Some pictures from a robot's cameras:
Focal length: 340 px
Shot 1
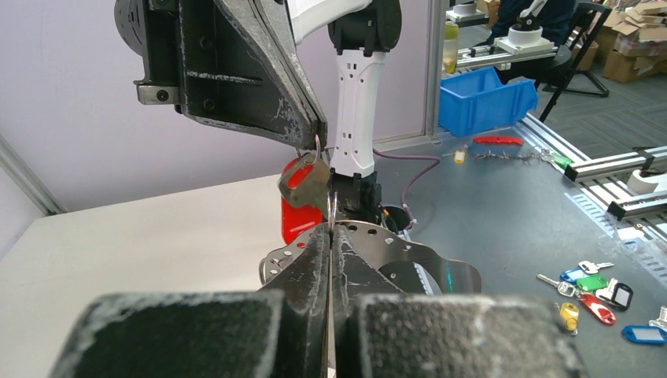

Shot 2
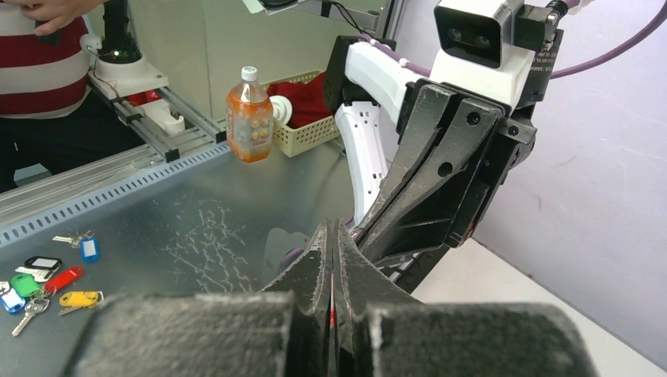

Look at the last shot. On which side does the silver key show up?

left

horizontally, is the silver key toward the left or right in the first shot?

right

